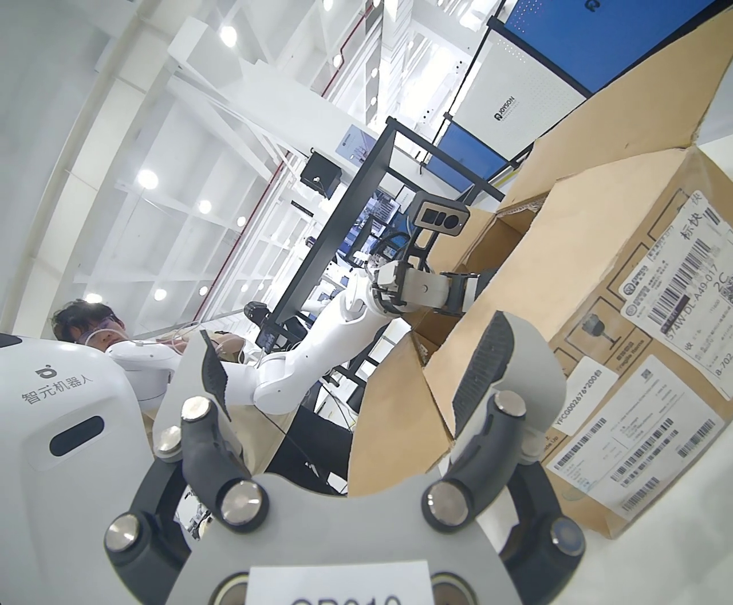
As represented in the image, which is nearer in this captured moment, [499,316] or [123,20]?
[499,316]

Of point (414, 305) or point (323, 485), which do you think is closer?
point (414, 305)

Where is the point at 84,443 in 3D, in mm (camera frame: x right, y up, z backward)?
(-313, -164, -297)

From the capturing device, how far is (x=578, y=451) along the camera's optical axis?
18.5 cm

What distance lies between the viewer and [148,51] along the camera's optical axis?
3193 mm

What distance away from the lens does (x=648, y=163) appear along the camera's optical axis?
0.536 feet

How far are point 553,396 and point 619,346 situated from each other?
0.145 meters

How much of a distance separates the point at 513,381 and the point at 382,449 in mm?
237

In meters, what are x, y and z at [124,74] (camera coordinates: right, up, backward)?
(-3.035, 2.923, -3.265)

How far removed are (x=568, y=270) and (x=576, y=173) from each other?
0.123m

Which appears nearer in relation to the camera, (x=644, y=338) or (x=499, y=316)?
(x=499, y=316)

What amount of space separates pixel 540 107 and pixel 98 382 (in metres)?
3.557

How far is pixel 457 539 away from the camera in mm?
51

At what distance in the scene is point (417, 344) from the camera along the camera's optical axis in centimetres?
40.0

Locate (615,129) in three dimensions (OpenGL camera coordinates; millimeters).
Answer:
(225, 149, -221)

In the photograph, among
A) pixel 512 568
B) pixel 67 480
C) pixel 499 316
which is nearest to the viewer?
pixel 512 568

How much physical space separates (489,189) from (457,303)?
2.437 feet

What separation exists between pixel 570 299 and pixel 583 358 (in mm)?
39

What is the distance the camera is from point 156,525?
61mm

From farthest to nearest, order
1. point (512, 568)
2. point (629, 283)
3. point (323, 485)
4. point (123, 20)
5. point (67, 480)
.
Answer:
1. point (123, 20)
2. point (323, 485)
3. point (67, 480)
4. point (629, 283)
5. point (512, 568)

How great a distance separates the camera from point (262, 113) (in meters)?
3.817

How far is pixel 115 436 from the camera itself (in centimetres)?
33.5

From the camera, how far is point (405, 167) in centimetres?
397.7
